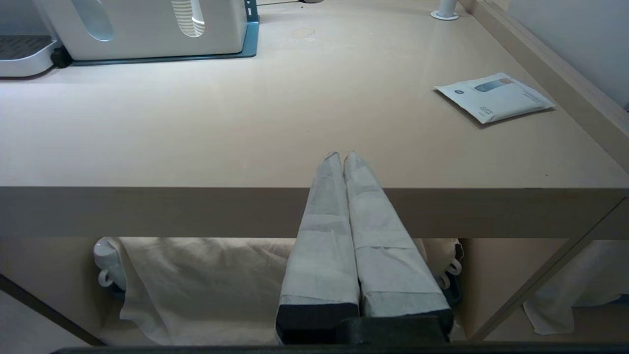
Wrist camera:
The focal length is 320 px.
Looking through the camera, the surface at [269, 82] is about 47 cm away.
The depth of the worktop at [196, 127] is 39 cm.
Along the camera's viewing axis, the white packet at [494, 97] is 42 cm out.
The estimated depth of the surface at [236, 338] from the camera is 69 cm.
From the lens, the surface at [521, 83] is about 45 cm away.
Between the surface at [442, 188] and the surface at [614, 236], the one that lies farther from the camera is the surface at [614, 236].
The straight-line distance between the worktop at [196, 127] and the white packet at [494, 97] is 39 cm.
